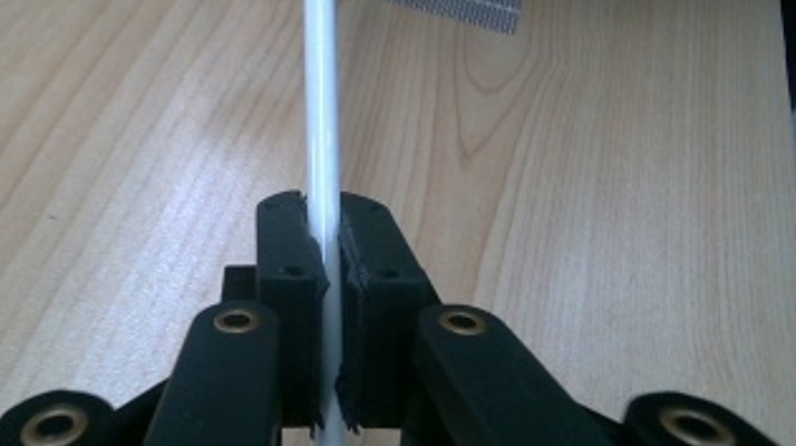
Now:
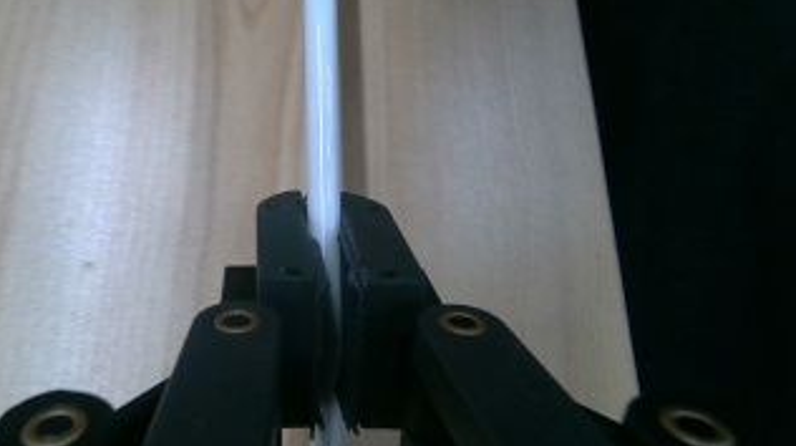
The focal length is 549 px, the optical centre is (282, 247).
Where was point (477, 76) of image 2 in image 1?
[683, 269]
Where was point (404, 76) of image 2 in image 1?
[608, 250]
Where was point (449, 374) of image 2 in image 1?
on the gripper
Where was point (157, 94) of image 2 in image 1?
hidden
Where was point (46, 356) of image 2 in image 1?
hidden
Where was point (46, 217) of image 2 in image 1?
hidden
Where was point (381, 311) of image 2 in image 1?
on the gripper
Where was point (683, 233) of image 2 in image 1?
out of view
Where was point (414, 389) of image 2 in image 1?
on the gripper
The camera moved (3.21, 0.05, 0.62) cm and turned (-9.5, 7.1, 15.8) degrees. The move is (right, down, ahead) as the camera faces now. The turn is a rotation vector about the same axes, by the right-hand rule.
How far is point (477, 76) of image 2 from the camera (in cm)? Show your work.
In image 1: (683, 269)
Lens distortion: small
With the camera's turn undone = (683, 269) rotated by (9.5, -7.1, -15.8) degrees = (574, 85)
Disparity in x = 574 - 477 = 97 px
Pixels from centre = 574 - 282 = 292 px
Depth = (focal length * move right - pixels from centre * move ahead) / disparity = (549 * 3.21 - 292 * 0.62) / 97 = (1762.29 - 181.04) / 97 = 1581.25 / 97 = 16.3 cm
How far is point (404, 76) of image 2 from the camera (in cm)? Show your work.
In image 1: (608, 250)
Lens distortion: small
With the camera's turn undone = (608, 250) rotated by (9.5, -7.1, -15.8) degrees = (506, 85)
Disparity in x = 506 - 404 = 102 px
Pixels from centre = 506 - 282 = 224 px
Depth = (focal length * move right - pixels from centre * move ahead) / disparity = (549 * 3.21 - 224 * 0.62) / 102 = (1762.29 - 138.88) / 102 = 1623.41 / 102 = 15.9 cm
